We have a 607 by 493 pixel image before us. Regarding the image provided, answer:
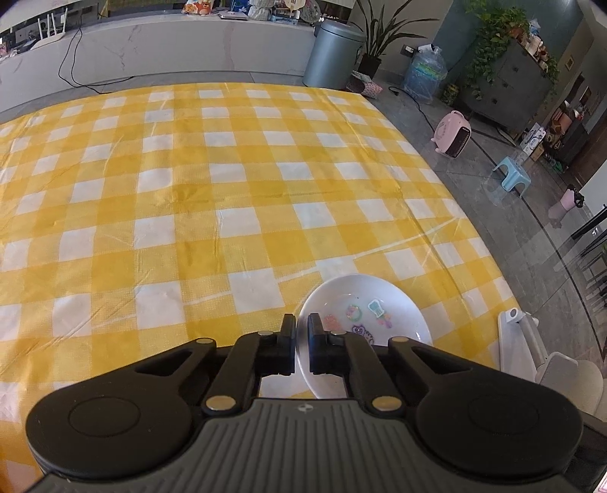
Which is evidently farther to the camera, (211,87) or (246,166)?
(211,87)

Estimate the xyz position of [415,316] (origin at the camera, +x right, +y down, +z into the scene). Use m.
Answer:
(0.076, 0.043, 0.179)

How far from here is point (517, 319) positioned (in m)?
0.21

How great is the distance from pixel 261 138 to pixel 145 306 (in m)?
0.20

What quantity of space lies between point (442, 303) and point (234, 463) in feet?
0.72

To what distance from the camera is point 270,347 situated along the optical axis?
101 millimetres

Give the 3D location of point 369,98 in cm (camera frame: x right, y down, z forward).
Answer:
(39.3, -94.2, 149.3)

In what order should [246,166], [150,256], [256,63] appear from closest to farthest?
[150,256]
[246,166]
[256,63]

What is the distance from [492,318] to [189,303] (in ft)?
0.86

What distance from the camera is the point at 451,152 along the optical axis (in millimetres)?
1281

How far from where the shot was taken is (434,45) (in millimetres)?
1604

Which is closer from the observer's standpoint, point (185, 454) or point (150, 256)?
point (185, 454)

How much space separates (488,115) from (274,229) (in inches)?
112.32

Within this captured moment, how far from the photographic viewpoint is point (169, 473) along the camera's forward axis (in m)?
0.04

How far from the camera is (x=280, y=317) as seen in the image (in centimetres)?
17.5

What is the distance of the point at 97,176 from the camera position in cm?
19.4

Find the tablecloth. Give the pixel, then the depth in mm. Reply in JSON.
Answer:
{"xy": [189, 189], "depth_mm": 212}

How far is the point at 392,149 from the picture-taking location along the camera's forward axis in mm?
342

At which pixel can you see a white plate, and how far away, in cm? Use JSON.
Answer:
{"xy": [375, 299], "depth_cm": 18.6}
